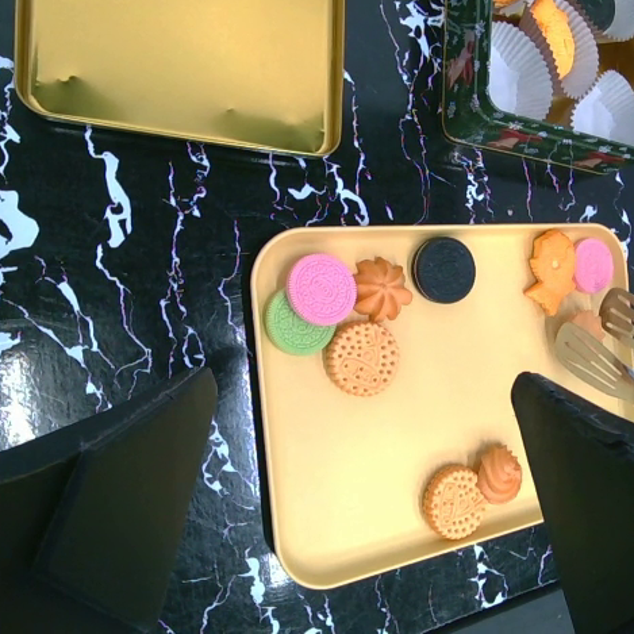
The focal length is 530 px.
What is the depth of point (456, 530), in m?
0.356
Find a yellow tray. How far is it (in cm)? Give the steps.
Position in the image: (352, 461)
Edges: (431, 225), (462, 546)
Size in pixels = sqrt((462 - 431)^2 + (546 - 225)^2) = 322 px
True size ≈ 22.0 cm
Depth = focal length * true size / size in pixels = 530 * 22.0 / 322 = 36.2 cm
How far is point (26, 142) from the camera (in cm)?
27.2
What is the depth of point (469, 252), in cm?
36.7
